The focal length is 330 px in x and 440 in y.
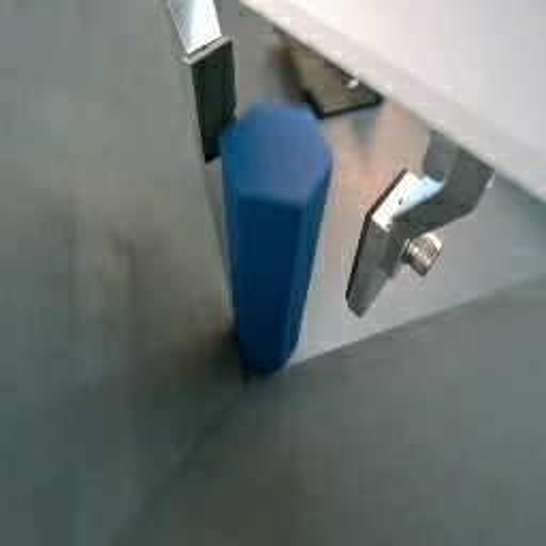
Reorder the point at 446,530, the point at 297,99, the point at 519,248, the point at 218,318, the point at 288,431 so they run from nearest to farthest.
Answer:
the point at 446,530, the point at 288,431, the point at 218,318, the point at 519,248, the point at 297,99

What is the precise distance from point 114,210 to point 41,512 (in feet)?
0.456

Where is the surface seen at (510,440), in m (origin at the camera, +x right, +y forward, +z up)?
(0.108, 0.145, -0.056)

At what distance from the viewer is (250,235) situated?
150 mm

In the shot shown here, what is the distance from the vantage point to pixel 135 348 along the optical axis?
7.53 inches

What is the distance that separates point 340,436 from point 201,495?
0.073 metres

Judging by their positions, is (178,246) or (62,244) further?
(178,246)

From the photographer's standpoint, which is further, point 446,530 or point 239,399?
point 239,399

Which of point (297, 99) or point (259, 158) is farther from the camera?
point (297, 99)

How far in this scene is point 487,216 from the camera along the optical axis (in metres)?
0.331

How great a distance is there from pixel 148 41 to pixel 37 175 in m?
0.226

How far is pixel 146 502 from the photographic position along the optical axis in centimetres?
16.0

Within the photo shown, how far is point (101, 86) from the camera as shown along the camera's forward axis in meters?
0.269

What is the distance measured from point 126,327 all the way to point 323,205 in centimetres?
12.3

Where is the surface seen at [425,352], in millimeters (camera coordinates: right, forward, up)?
(107, 224, -41)

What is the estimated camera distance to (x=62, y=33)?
0.863 feet

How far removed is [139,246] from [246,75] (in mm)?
260

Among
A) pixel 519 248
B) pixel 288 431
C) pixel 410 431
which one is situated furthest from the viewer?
pixel 519 248

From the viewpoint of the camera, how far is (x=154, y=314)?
21.1 centimetres

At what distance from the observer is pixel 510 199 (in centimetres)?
34.2

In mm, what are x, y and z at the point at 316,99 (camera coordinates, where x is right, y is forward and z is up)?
(58, 385, 151)

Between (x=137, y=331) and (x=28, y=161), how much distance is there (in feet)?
0.320

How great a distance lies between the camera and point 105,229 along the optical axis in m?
0.211
